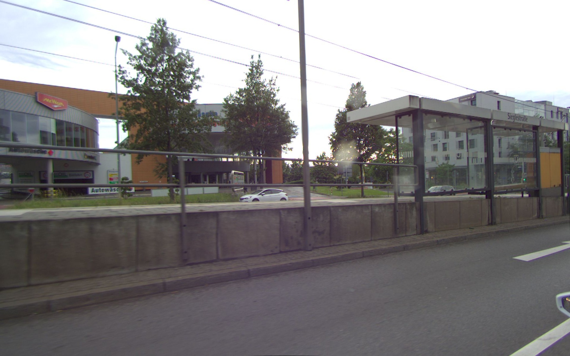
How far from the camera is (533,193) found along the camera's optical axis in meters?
11.2

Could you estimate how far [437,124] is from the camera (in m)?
10.9

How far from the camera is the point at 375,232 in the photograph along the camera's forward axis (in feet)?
22.3

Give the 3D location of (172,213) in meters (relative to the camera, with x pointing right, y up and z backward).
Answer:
(-1.77, -0.49, -4.50)

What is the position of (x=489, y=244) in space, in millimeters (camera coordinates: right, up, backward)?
(4653, -1413, -6717)

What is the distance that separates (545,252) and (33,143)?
9.03 m

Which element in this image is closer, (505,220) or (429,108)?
(429,108)

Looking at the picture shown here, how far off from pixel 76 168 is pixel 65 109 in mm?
17401

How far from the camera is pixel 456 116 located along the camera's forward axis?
9118mm

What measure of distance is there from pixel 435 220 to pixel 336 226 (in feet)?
11.5

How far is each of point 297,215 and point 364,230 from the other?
5.98ft

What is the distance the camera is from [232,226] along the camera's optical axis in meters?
5.02

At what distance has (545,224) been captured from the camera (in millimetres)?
9924

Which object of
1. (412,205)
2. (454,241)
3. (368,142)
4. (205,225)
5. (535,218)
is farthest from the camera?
(368,142)

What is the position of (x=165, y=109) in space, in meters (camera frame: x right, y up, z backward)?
(-9.34, 5.26, -22.43)

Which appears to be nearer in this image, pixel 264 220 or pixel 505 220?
pixel 264 220

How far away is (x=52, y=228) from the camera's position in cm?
377

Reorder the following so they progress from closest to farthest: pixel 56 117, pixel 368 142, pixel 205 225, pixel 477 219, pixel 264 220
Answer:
pixel 205 225 < pixel 264 220 < pixel 477 219 < pixel 368 142 < pixel 56 117

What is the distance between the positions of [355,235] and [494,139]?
77.6 m

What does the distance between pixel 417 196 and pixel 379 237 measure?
177 centimetres

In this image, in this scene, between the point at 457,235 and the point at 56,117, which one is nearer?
the point at 457,235

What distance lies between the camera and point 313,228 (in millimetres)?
5872

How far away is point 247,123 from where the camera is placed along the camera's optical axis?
27043 millimetres
